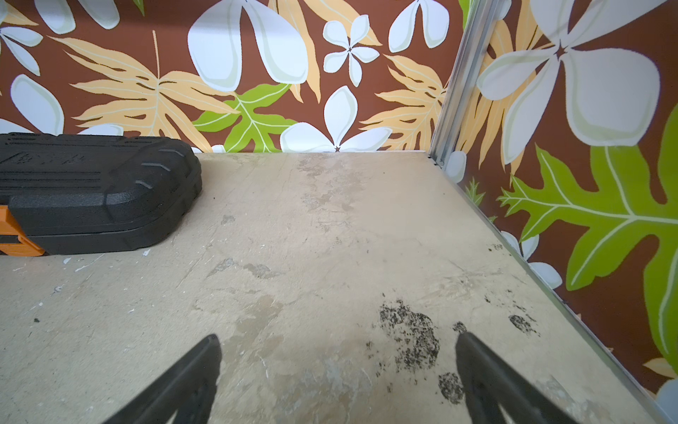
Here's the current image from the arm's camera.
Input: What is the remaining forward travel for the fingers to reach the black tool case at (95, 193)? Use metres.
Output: approx. 0.138 metres
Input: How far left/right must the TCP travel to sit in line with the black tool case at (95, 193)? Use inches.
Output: 8.9 inches to the left
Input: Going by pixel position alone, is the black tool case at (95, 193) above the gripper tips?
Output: yes
